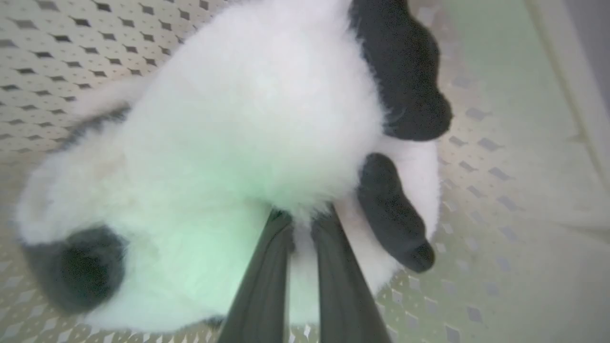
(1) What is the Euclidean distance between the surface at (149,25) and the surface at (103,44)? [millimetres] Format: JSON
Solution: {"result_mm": 27}
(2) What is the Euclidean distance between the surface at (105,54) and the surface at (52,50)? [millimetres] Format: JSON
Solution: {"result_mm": 24}
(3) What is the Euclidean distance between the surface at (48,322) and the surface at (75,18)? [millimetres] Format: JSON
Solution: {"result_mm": 172}
